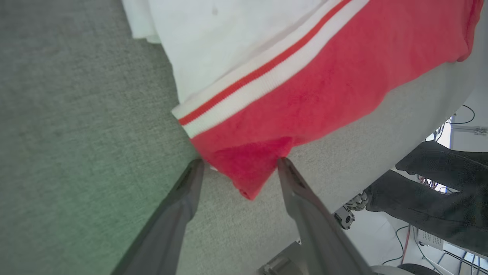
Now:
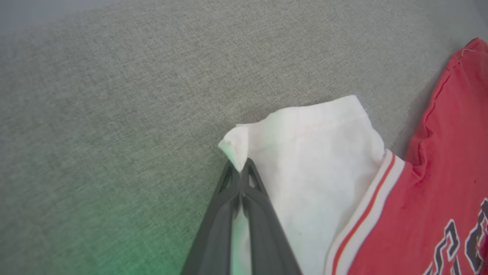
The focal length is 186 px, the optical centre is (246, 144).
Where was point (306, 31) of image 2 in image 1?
out of view
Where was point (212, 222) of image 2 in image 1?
on the gripper
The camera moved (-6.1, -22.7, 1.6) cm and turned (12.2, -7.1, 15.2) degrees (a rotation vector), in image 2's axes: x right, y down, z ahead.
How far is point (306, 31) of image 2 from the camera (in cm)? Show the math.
In image 1: out of view, so can't triangulate
Depth ≈ 15.2 cm
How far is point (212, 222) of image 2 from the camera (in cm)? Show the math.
In image 1: it moves with the camera, so can't triangulate
Depth ≈ 6.6 cm
